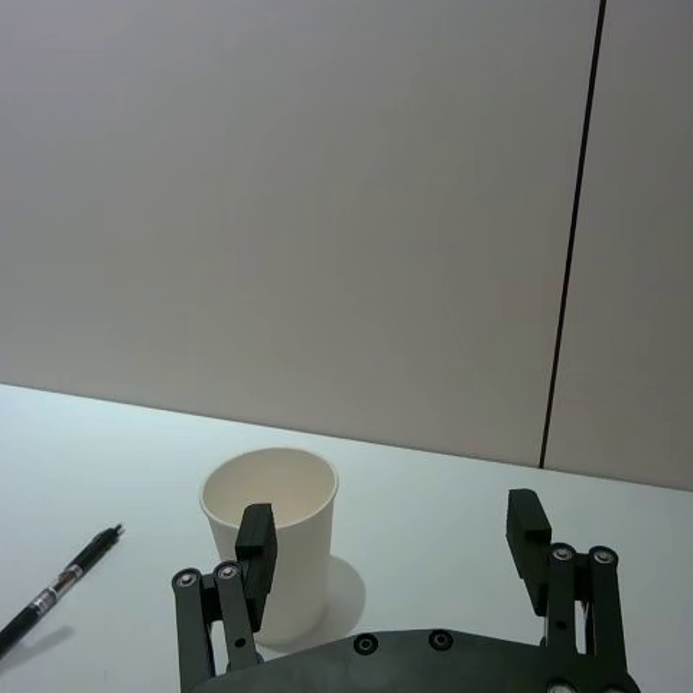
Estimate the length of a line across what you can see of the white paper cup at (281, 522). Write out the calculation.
Actual span ≈ 12.6 cm
Edges: (255, 453), (317, 619)
Apparent span = sqrt((317 - 255)^2 + (619 - 453)^2) = 177 px
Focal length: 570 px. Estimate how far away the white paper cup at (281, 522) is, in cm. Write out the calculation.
Depth = focal length * actual span / apparent span = 570 * 12.6 / 177 = 40.6 cm
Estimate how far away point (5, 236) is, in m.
0.636
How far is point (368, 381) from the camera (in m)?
0.594
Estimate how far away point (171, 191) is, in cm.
56.5
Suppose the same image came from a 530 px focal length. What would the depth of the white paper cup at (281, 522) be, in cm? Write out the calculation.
Depth = focal length * actual span / apparent span = 530 * 12.6 / 177 = 37.7 cm
